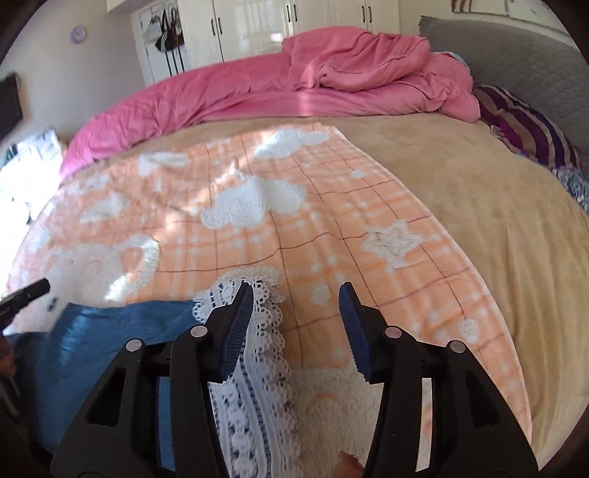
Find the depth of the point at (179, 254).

24.0 centimetres

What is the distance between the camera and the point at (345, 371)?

13.8 centimetres

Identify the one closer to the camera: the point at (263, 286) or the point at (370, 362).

The point at (370, 362)

